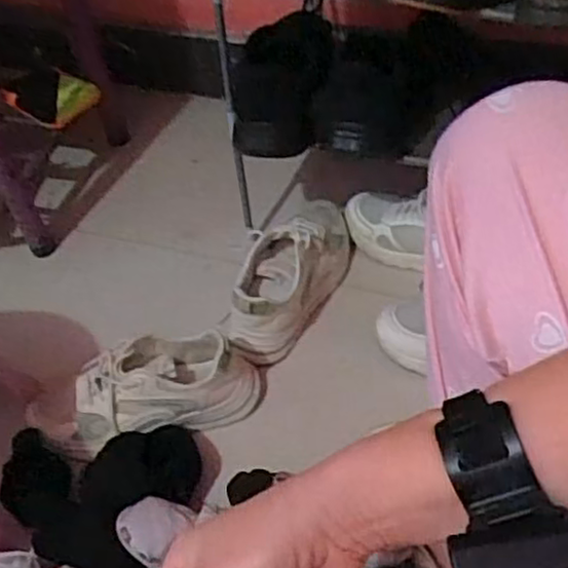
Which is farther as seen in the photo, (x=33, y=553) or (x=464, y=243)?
(x=33, y=553)

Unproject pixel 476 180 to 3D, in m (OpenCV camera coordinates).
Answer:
(0.105, -0.057, 0.398)

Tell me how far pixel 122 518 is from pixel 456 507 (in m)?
0.440

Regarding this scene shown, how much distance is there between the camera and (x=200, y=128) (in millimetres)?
1245

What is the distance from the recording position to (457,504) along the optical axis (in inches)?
13.28

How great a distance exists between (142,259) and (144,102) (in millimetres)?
364

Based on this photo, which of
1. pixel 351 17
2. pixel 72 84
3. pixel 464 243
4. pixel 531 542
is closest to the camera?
pixel 531 542

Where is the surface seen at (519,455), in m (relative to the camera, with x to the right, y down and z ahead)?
(0.106, 0.077, 0.327)

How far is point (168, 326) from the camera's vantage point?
1.045 m

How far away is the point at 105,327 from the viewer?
1064 mm

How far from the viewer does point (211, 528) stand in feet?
1.200

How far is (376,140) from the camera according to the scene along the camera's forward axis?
828mm

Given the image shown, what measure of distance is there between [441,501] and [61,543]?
0.496 m

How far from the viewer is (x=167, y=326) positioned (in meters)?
1.045

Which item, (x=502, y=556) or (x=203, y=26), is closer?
(x=502, y=556)

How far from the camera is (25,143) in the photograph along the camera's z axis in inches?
44.40

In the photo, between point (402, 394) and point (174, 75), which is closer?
point (402, 394)

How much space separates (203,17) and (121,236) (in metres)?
0.404

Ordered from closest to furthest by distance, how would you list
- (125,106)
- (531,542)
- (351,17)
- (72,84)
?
(531,542), (351,17), (72,84), (125,106)

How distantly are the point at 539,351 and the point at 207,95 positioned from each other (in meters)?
1.060

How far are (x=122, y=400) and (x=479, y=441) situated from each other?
1.753 feet

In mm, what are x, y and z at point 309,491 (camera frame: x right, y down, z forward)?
(12, 99, 349)

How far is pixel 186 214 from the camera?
1.074 m
